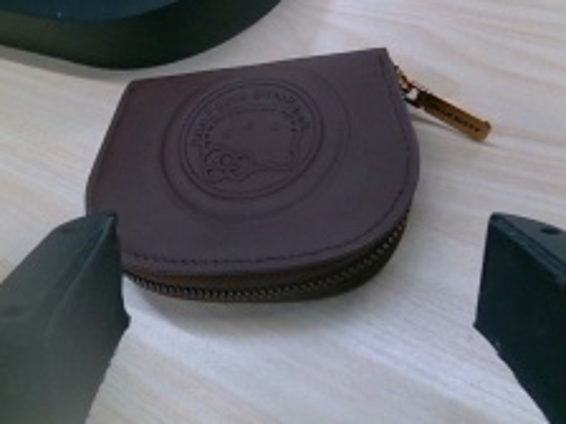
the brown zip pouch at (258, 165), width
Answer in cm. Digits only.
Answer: 10.6
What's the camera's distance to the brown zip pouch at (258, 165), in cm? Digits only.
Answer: 17.5
